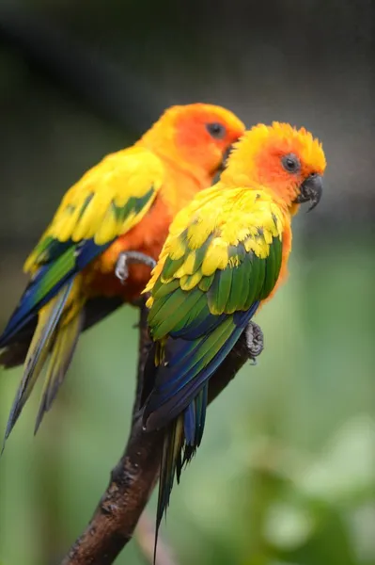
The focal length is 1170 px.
width (the tree branch at column 142, row 462) (millimetres): 25
straight-line distance the sun conure at column 222, row 278 to the tree branch at column 142, row 462 (millimetres): 140
measured depth of the sun conure at column 222, row 278 (millimetres): 702
